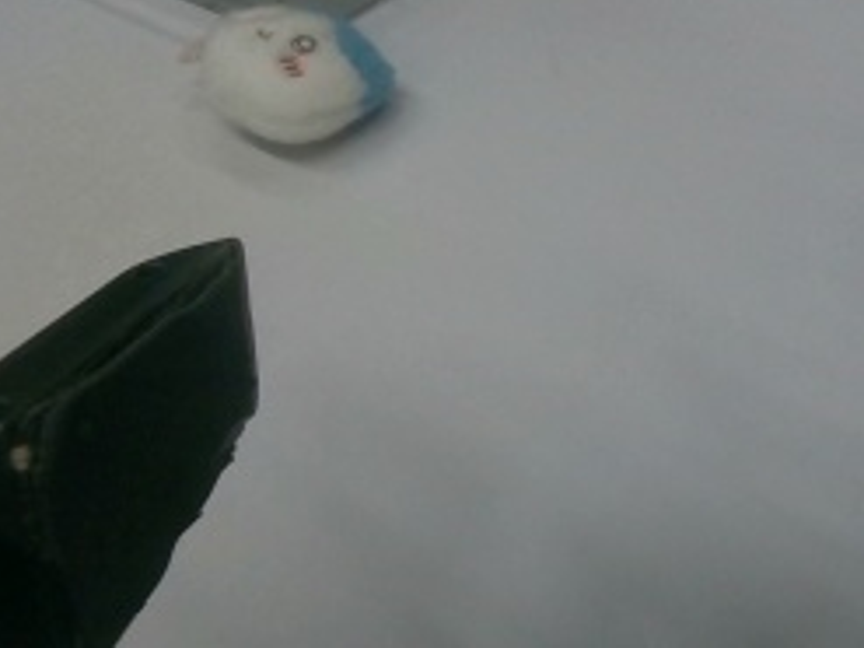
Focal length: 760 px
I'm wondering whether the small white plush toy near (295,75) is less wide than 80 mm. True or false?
true
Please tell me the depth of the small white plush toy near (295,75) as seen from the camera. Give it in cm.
23.2
